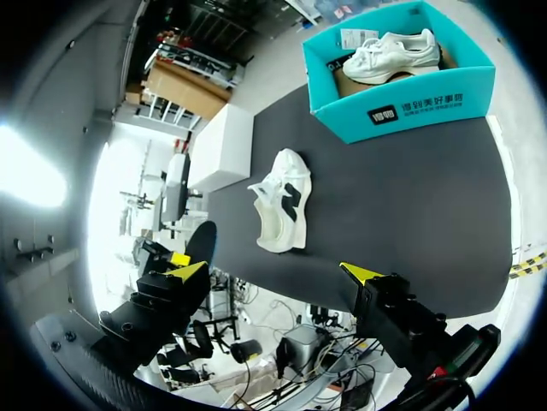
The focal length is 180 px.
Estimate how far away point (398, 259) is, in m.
0.292
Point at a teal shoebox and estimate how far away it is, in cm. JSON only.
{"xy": [390, 104], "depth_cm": 24.0}
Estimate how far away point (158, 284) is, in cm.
6.9
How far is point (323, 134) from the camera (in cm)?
47.5
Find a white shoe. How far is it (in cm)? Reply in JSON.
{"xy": [284, 192], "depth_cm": 45.4}
